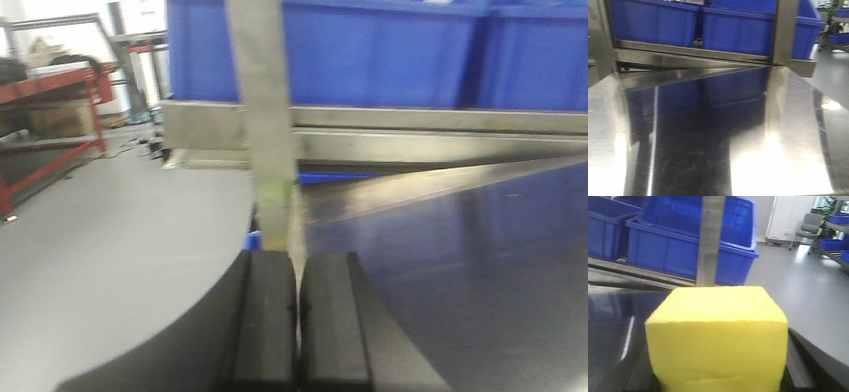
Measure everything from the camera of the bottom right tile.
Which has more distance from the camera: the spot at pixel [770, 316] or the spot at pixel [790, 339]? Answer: spot at pixel [790, 339]
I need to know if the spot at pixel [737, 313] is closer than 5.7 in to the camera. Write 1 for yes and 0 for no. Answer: 1
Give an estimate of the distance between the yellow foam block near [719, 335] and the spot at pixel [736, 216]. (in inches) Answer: 36.4
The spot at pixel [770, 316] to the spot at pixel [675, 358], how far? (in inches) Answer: 1.6
